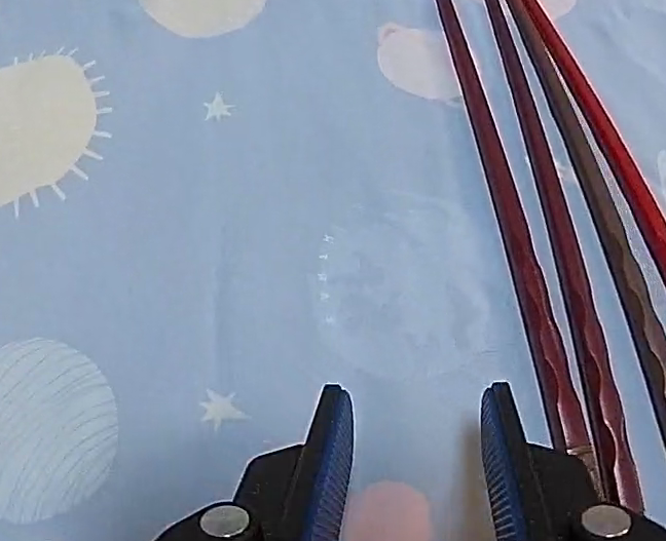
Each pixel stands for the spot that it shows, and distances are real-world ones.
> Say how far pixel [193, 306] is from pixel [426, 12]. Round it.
Best guess: 5 in.
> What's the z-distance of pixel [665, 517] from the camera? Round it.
The camera is 5 in from pixel [665, 517].
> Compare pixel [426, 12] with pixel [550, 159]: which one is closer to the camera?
Pretty sure it's pixel [550, 159].
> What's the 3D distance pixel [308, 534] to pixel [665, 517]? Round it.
Close to 4 in.
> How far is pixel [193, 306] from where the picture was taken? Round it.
Roughly 6 in from the viewpoint.
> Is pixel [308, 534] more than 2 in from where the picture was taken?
yes
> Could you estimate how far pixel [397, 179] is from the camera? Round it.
That's 7 in.
